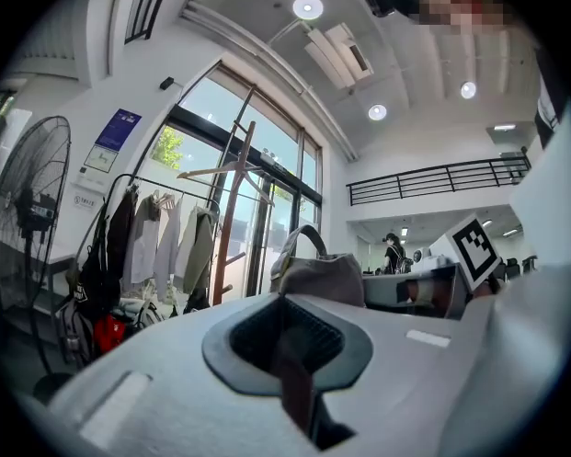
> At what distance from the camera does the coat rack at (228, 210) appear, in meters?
Approximately 0.480 meters.
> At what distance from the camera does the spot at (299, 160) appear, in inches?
The camera is 117.7 inches from the spot at (299, 160).
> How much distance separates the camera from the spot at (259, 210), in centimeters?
211.3 centimeters or so.
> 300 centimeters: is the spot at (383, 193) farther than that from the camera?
yes
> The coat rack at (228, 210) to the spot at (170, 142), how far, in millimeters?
approx 1695 millimeters
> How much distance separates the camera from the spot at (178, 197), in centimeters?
That's 103.0 centimeters.
